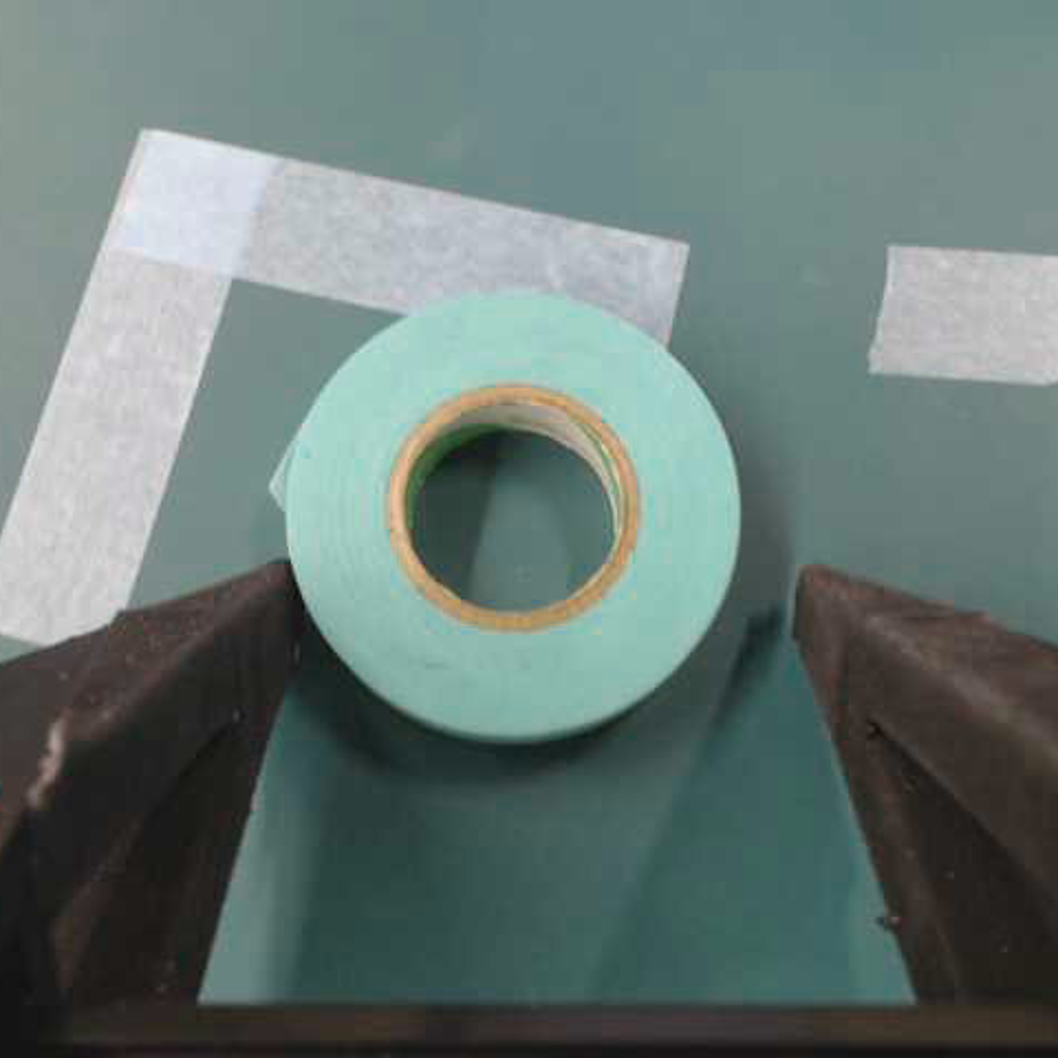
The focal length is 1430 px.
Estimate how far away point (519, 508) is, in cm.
18.0
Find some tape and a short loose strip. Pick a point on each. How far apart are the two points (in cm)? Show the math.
Tape: at (512, 512), depth ≈ 18.0 cm
Short loose strip: at (981, 314), depth ≈ 18.6 cm
Offset in the image plane ≈ 6.6 cm
Depth offset = 18.6 - 18.0 = 0.6 cm
Distance = √(offset in the image plane² + depth offset²) = √(6.6² + 0.6²) = 6.6 cm
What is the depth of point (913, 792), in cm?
13.1
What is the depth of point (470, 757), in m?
0.173
